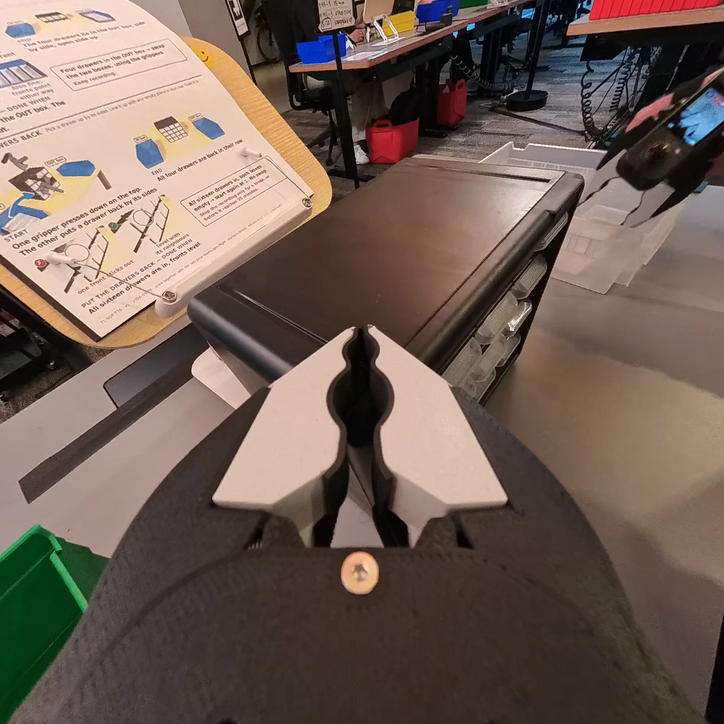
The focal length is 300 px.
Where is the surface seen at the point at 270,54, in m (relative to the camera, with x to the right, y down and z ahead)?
(-1.340, -4.526, 4.471)

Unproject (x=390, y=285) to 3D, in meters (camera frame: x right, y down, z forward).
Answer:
(0.017, -0.044, 0.176)

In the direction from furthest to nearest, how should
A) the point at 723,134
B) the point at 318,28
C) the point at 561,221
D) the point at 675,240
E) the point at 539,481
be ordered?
the point at 318,28, the point at 675,240, the point at 723,134, the point at 561,221, the point at 539,481

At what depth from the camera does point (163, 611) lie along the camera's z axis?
4.5 cm

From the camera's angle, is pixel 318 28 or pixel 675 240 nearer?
pixel 675 240

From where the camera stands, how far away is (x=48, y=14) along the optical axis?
11.71 inches

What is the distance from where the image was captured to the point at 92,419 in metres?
0.431

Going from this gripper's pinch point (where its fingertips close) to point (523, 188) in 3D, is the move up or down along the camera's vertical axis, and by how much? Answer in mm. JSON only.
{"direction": "up", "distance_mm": 110}

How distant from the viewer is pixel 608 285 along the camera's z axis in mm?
420

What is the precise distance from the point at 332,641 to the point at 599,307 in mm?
517

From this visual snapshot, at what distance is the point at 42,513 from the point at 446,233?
0.522 metres

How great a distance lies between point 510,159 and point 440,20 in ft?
8.928

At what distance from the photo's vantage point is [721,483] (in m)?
0.272

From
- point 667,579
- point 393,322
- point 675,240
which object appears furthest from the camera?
point 675,240

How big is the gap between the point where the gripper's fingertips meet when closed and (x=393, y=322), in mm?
18

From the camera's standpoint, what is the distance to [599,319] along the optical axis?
40.8 centimetres

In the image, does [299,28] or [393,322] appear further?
[299,28]

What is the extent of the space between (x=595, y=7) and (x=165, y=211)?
189.4 cm

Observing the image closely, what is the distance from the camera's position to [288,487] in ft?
0.218

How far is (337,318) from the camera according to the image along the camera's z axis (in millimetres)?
165

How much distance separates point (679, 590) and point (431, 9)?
3.713 metres

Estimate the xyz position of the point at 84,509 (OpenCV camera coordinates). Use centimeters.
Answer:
(-31.7, 16.9, 34.8)

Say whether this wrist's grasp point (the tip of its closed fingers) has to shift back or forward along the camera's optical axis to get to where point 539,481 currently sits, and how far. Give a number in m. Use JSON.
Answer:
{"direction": "back", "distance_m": 0.084}

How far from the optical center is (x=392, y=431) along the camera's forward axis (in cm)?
8.0

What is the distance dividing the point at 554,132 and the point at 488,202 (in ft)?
10.947

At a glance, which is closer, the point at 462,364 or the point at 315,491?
the point at 315,491

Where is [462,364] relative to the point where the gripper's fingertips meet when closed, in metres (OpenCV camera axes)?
(0.064, 0.017, 0.042)
